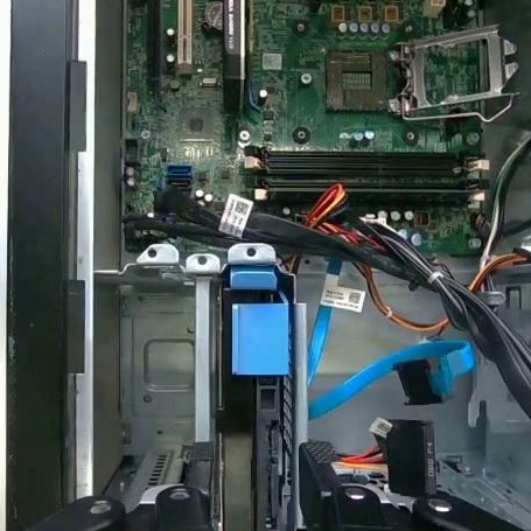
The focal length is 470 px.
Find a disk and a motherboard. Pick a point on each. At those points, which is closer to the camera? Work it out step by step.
Disk: pixel (260, 350), depth ≈ 17.0 cm
Motherboard: pixel (326, 104), depth ≈ 31.4 cm
Comparison: 17.0 < 31.4
Closer to the camera: disk
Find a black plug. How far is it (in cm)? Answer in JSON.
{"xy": [407, 449], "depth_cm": 15.3}
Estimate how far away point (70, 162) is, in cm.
15.7
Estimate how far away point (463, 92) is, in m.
0.315
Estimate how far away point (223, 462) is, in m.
0.173
